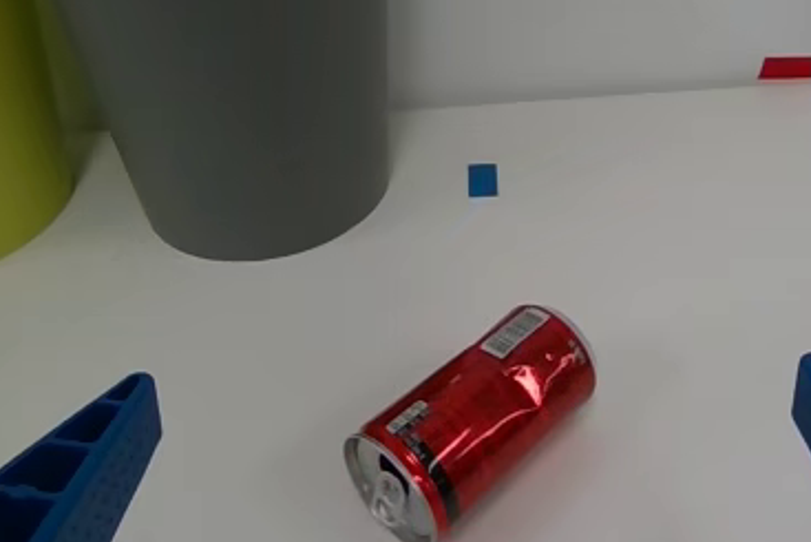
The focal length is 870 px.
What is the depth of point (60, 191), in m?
0.552
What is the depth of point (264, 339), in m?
0.450
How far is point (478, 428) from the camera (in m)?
0.339
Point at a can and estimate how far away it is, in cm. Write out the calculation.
Position in the image: (474, 423)
Opposite edges: (372, 514), (567, 321)
Span in pixels = √((567 − 372)² + (514 − 321)²) = 274 px
Actual span ≈ 11.3 cm
Depth = focal length × actual span / span in pixels = 870 × 11.3 / 274 = 35.9 cm
